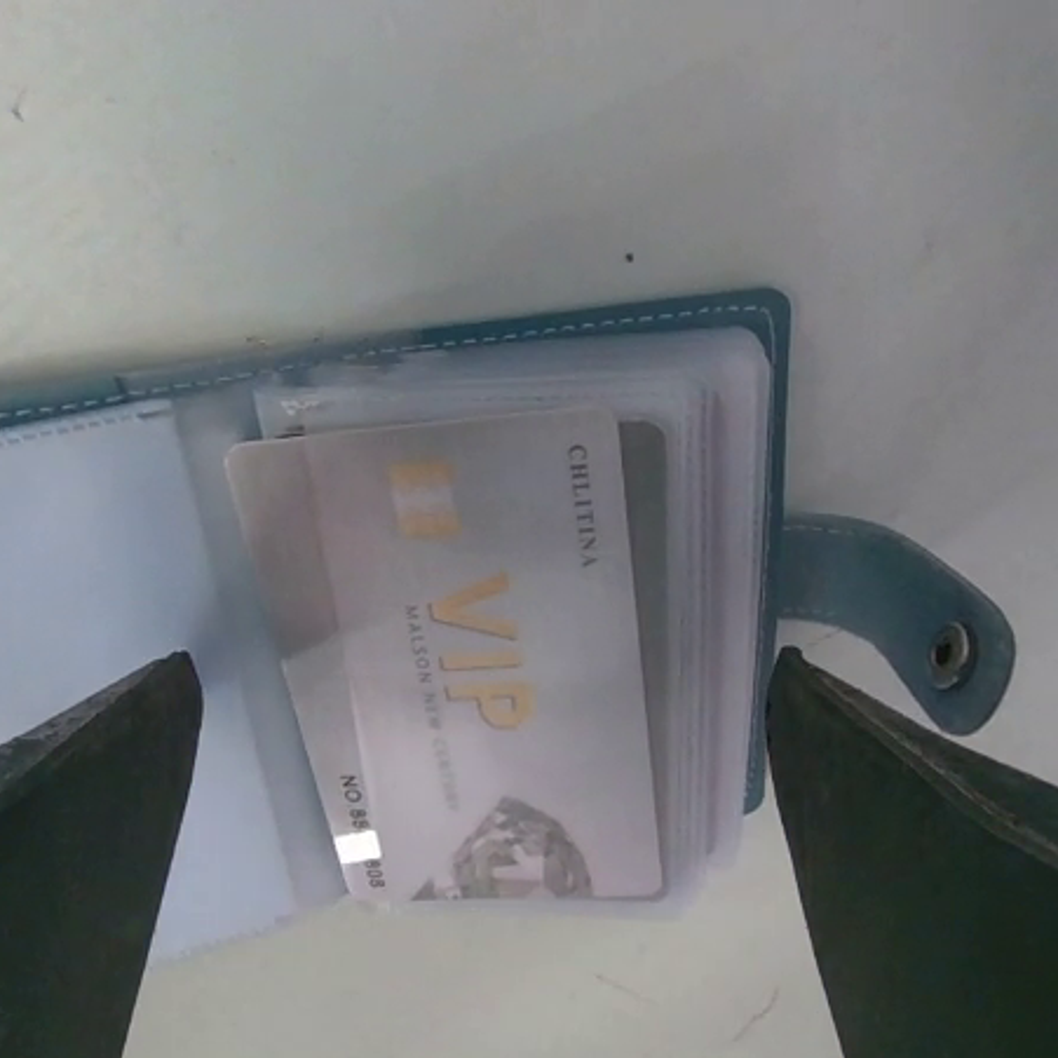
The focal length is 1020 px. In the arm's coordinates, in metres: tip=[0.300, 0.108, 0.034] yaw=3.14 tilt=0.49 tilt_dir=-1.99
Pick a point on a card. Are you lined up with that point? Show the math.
Card: pixel (470, 510)
Spot straight below the gripper: (479, 678)
Error right in the image ≈ -0.001 m
Error up in the image ≈ 0.027 m
Image right, in the arm's axes = (cos(yaw), sin(yaw)) = (cos(3.14), sin(3.14)) = (-1.000, 0.002)
Image up, in the arm's axes = (-sin(yaw), cos(yaw)) = (-0.002, -1.000)
Move = error right × image right + error up × image up = -0.001 × (-1.000, 0.002) + 0.027 × (-0.002, -1.000) = (0.001, -0.027) m
Target = tip + move = (0.300, 0.108) + (0.001, -0.027) = (0.301, 0.081) m
Distance to move = √(0.001² + (-0.027)²) = 0.027 m
Lined up (within 0.02 m)? 0.027 ≥ 0.02, so no
